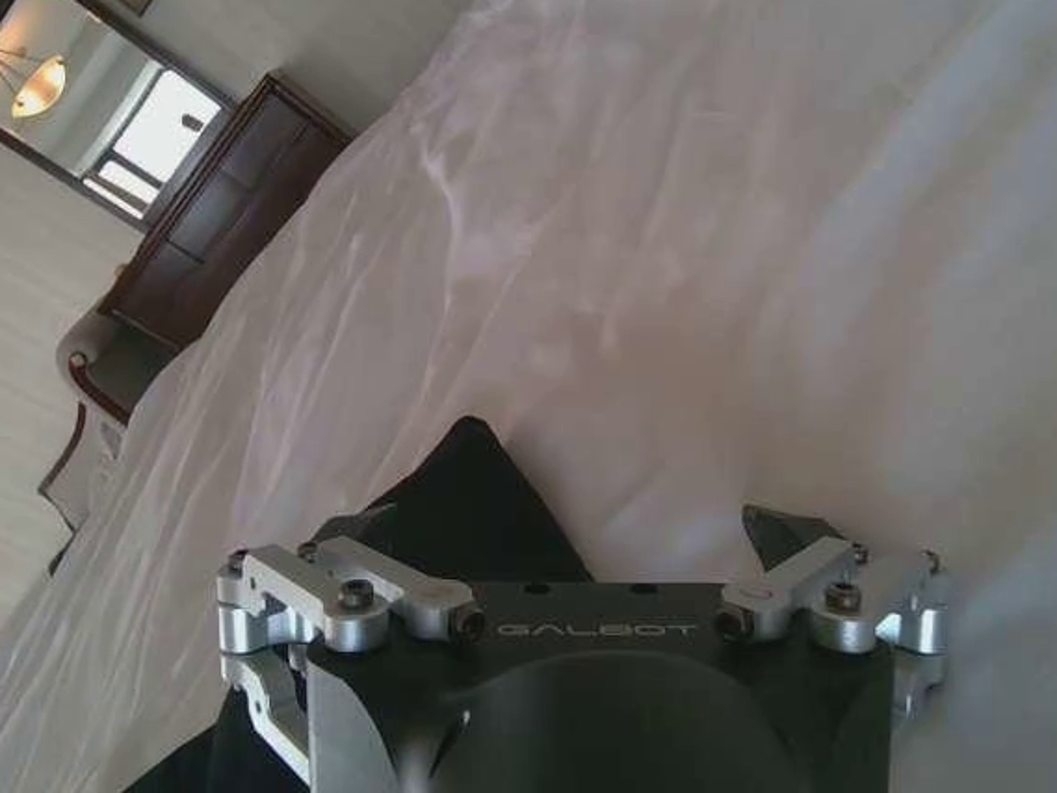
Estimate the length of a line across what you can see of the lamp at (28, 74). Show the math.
Actual size ≈ 24.5 cm
Opposite edges: (5, 85), (63, 58)
Apparent size = √((63 − 5)² + (85 − 58)²) = 64 px
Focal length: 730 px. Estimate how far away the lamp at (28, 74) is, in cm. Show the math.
Depth = focal length × actual size / apparent size = 730 × 24.5 / 64 = 279.5 cm
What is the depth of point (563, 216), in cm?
38.2
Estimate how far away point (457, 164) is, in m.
0.63
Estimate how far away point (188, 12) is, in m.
2.93
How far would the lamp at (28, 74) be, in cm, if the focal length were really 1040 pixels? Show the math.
Depth = focal length × actual size / apparent size = 1040 × 24.5 / 64 = 398.1 cm
